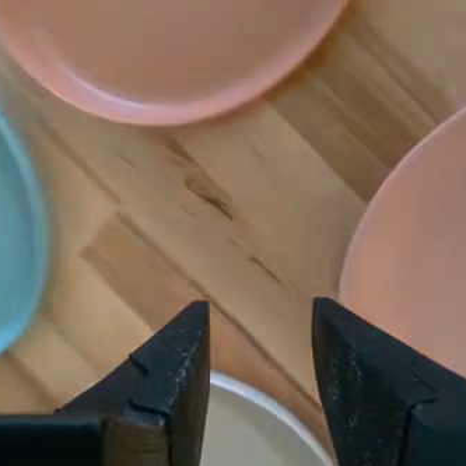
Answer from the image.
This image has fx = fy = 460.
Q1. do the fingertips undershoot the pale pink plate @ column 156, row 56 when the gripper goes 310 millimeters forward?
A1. No

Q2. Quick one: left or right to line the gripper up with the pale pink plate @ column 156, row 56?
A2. Left

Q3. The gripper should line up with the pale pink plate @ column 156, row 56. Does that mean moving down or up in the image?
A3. Up

